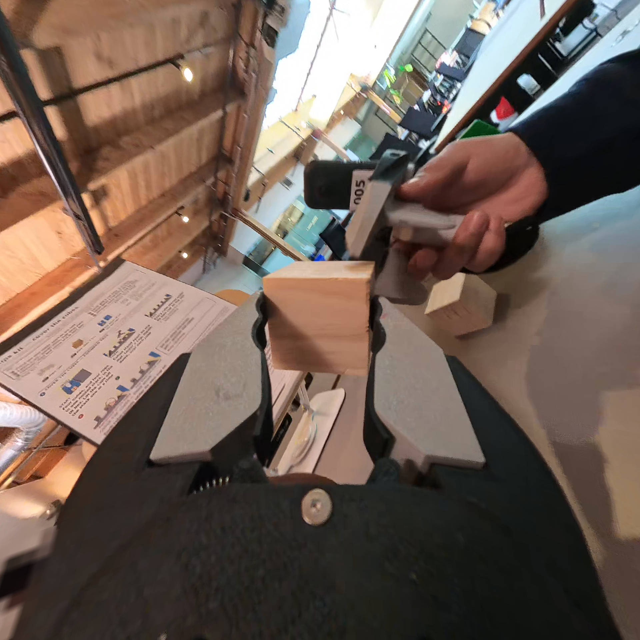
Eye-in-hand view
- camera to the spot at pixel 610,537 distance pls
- Around 13.6 cm.
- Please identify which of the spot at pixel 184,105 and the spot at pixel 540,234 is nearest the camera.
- The spot at pixel 540,234 is nearer.
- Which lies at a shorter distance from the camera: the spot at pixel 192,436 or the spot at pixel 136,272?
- Pretty sure it's the spot at pixel 192,436.
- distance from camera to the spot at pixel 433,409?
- It's roughly 7.3 cm from the lens.
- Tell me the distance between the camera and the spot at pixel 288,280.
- I'd estimate 12.2 cm.
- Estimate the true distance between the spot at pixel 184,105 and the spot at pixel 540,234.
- My estimate is 485.9 cm.
